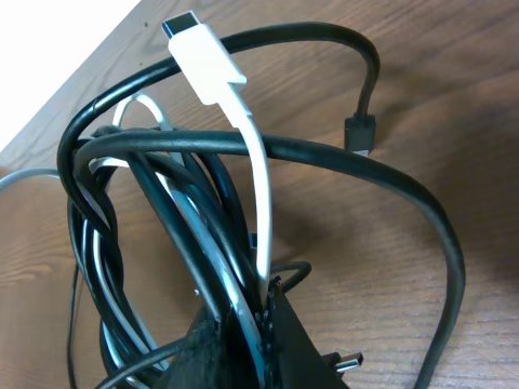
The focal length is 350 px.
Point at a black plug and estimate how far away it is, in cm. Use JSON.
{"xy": [359, 125], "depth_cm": 20.3}
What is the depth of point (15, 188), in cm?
67.8
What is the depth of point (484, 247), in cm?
15.7
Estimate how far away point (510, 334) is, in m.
0.145
